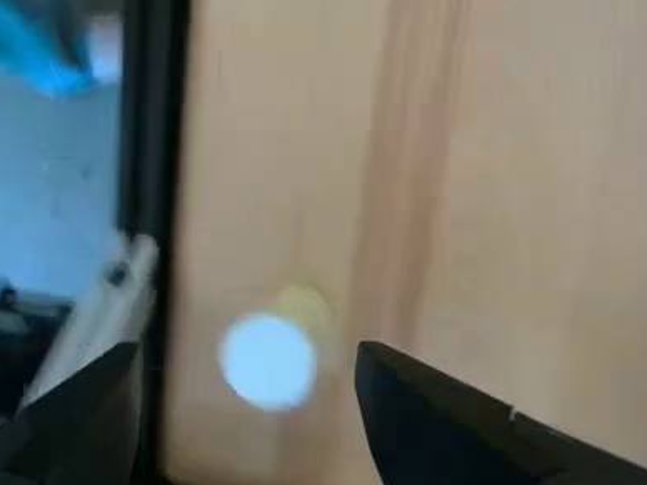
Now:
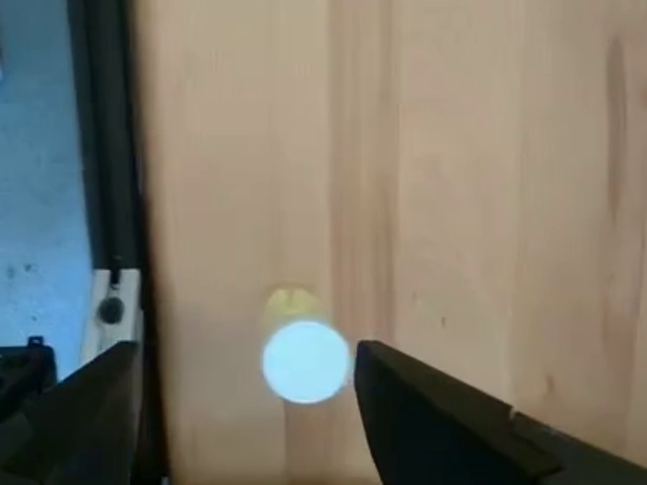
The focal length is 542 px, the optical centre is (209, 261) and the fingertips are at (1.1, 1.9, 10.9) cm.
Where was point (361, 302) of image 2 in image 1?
[379, 306]
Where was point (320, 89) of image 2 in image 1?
[368, 78]
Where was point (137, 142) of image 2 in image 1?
[178, 105]
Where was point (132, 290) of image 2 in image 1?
[143, 257]
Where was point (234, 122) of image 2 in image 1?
[271, 103]
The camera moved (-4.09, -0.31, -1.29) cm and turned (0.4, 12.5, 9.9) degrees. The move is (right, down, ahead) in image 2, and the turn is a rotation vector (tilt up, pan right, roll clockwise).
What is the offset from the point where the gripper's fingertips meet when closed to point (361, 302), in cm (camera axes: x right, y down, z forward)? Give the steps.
Match in image 1: (379, 306)
Lens distortion: small
With the camera's turn undone = (379, 306) rotated by (-0.4, -12.5, -9.9) degrees = (261, 289)
Disparity in x = 261 - 361 = -100 px
Pixels from centre = 261 - 209 = 52 px
Depth = (focal length · move right - pixels from centre · move ahead) / disparity = (542 · (-4.09) - 52 · (-1.29)) / (-100) = (-2216.78 - (-67.08)) / (-100) = -2149.7 / (-100) = 21.5 cm
Right of the camera = (x - centre x) · depth / focal length = (361 - 209) · 21.5 / 542 = 6.0 cm
Down from the camera = (y - centre y) · depth / focal length = (302 - 261) · 21.5 / 542 = 1.6 cm
From the fingertips = (right, down, depth) - fingertips = (6.0, 1.6, 21.5) - (1.1, 1.9, 10.9) = (4.9, -0.3, 10.6) cm
Between the fingers? no
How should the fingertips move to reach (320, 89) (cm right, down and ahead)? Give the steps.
Match in image 1: (368, 78)
Lens distortion: small
With the camera's turn undone = (368, 78) rotated by (-0.4, -12.5, -9.9) degrees = (214, 74)
Disparity in x = 214 - 320 = -106 px
Pixels from centre = 214 - 209 = 5 px
Depth = (focal length · move right - pixels from centre · move ahead) / disparity = (542 · (-4.09) - 5 · (-1.29)) / (-106) = (-2216.78 - (-6.45)) / (-106) = -2210.33 / (-106) = 20.9 cm
Right of the camera = (x - centre x) · depth / focal length = (320 - 209) · 20.9 / 542 = 4.3 cm
Down from the camera = (y - centre y) · depth / focal length = (89 - 261) · 20.9 / 542 = -6.6 cm
From the fingertips = (right, down, depth) - fingertips = (4.3, -6.6, 20.9) - (1.1, 1.9, 10.9) = (3.2, -8.5, 10.0) cm
Between the fingers? no
